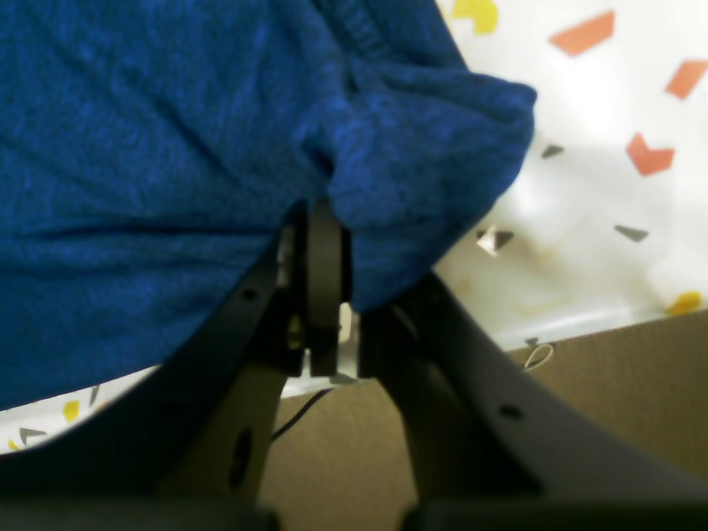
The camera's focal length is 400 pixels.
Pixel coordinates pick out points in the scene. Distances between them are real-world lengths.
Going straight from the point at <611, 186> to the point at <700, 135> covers 2.2cm.
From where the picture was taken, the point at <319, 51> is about 10.5cm away.
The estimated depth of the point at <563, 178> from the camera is 11.4cm.
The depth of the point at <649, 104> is 10.4cm.
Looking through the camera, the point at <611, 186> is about 11.2cm away.
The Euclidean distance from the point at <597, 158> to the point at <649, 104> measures 1.6cm.
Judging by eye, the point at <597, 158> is 11.1cm from the camera.
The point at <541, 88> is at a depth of 10.7cm.
